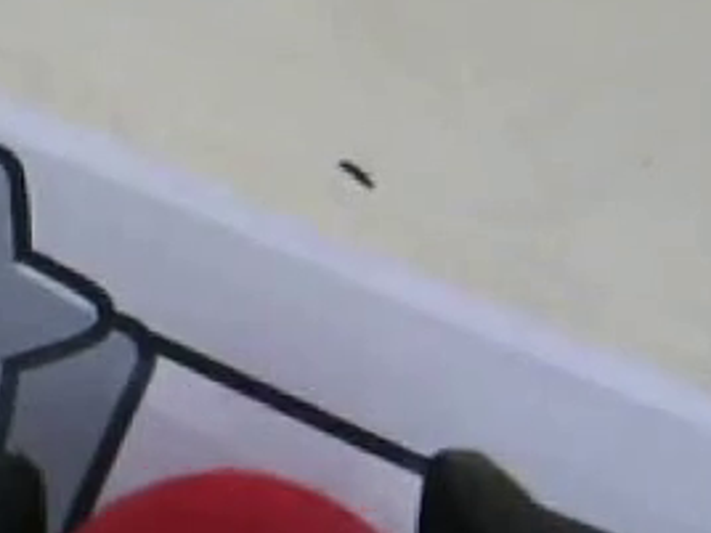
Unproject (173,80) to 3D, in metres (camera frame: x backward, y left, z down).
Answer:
(-0.161, 0.023, -0.023)

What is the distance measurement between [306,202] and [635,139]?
4.1 cm

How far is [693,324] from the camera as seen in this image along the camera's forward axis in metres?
0.16

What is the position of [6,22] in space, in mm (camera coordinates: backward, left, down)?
(-161, 44, -31)

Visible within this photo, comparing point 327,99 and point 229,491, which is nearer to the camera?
point 229,491

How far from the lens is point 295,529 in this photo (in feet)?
0.34

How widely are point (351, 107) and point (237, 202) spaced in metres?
0.02

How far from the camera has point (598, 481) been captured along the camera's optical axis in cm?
15.9

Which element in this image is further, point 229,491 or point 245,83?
point 245,83

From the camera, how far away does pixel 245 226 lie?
0.16m

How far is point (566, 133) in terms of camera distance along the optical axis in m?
0.17

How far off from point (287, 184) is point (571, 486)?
49 mm

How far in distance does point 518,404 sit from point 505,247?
0.02 m

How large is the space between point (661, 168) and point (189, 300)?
60 millimetres

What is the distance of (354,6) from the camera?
0.542 feet

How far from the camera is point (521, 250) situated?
16.2 cm

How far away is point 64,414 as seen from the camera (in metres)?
0.15

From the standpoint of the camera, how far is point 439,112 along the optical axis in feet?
0.54

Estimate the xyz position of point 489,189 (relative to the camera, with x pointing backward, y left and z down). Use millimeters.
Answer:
(-163, -16, -9)

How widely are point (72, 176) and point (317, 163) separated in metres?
0.03

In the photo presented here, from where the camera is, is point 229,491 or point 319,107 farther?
point 319,107
